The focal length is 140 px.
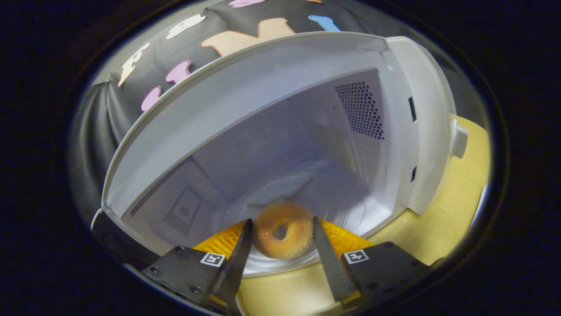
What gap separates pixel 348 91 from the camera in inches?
3.96

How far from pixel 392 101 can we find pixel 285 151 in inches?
10.39

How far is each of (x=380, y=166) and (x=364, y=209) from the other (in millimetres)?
78

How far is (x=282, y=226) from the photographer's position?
0.13m

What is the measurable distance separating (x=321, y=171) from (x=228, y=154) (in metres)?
0.20

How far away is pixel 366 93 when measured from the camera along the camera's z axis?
0.266 ft

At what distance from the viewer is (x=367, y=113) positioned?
0.314 feet

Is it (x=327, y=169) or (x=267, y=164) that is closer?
(x=327, y=169)

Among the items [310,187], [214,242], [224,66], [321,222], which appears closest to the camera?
[224,66]

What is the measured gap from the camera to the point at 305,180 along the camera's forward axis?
0.26 metres

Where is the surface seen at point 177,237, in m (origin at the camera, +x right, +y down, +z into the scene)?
(-0.152, 0.126, 0.133)

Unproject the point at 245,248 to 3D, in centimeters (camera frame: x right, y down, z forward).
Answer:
(-3.0, 8.4, 9.5)

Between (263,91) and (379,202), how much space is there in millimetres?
190

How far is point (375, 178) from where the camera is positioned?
134 millimetres

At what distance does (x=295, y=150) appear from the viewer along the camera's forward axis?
32.0cm

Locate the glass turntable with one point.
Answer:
[307,188]

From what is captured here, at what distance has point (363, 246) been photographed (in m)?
0.07

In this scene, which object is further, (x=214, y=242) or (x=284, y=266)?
(x=284, y=266)

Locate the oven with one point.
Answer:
[280,131]
